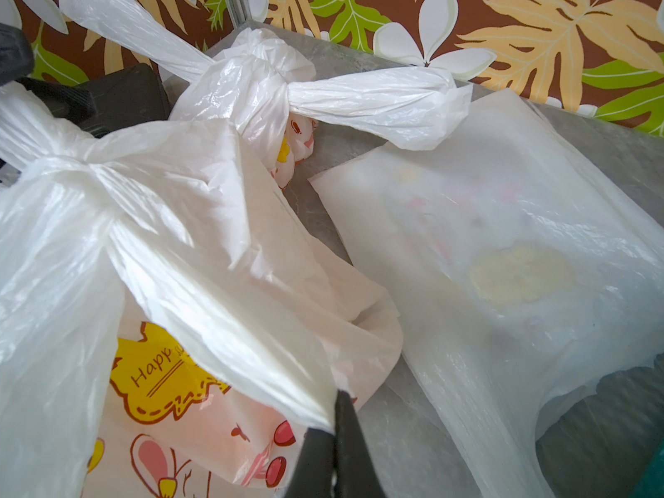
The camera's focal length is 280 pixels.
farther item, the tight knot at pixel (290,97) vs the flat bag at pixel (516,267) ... flat bag
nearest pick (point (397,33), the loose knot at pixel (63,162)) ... loose knot at pixel (63,162)
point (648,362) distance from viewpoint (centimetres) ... 25
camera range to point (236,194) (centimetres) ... 13
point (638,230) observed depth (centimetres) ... 29
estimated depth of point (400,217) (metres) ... 0.35
